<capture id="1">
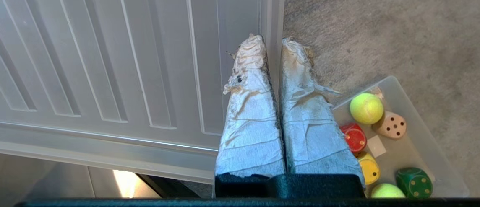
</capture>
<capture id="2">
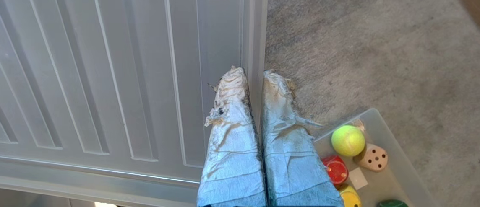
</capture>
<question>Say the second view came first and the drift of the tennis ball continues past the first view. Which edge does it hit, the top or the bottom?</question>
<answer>the top</answer>
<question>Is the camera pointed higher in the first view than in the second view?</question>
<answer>no</answer>
